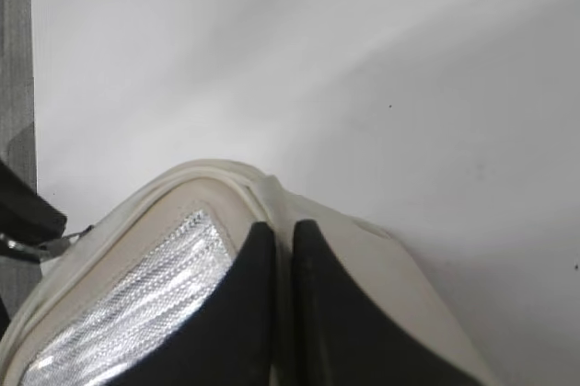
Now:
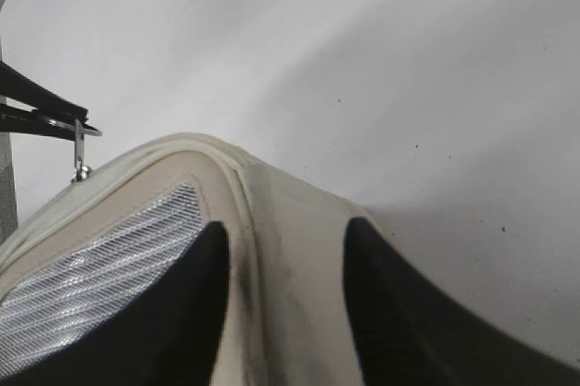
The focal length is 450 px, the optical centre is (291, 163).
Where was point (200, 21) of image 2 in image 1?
[230, 2]
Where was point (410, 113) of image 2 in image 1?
[468, 121]
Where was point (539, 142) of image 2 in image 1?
out of view
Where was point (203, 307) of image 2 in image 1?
on the gripper
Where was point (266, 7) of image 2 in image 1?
out of view
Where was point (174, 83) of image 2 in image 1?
[199, 67]
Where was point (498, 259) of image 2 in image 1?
[566, 295]
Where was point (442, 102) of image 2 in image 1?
[507, 112]
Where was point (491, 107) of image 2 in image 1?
[565, 122]
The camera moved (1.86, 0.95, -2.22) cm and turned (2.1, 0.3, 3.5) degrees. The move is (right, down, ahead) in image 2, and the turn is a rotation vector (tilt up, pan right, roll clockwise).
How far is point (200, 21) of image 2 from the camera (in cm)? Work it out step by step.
Match in image 1: (230, 2)
Lens distortion: small
Corrected for the turn = (230, 2) rotated by (-2.1, -0.3, -3.5) degrees = (219, 24)
Disparity in x = 219 - 200 = 19 px
Pixels from centre = 219 - 291 = -72 px
Depth = (focal length · move right - pixels from centre · move ahead) / disparity = (450 · 1.86 - (-72) · (-2.22)) / 19 = (837 - 159.84) / 19 = 677.16 / 19 = 35.6 cm
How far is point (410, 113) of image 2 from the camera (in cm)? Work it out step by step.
Match in image 1: (468, 121)
Lens distortion: small
Corrected for the turn = (468, 121) rotated by (-2.1, -0.3, -3.5) degrees = (462, 127)
Disparity in x = 462 - 410 = 52 px
Pixels from centre = 462 - 291 = 171 px
Depth = (focal length · move right - pixels from centre · move ahead) / disparity = (450 · 1.86 - 171 · (-2.22)) / 52 = (837 - (-379.62)) / 52 = 1216.62 / 52 = 23.4 cm
